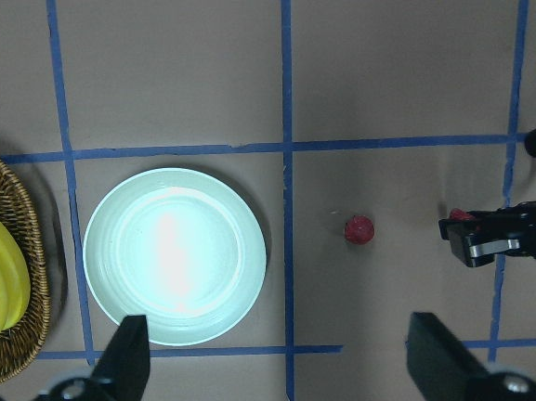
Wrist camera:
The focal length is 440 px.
With respect to the gripper, is the plate at pixel (175, 255) located on the left or on the right? Answer: I'd say left.
Project the fingertip-to-plate at pixel (175, 255) vector onto the approach axis: how long is it (centimeters)? Answer: Around 31.6 centimetres forward.
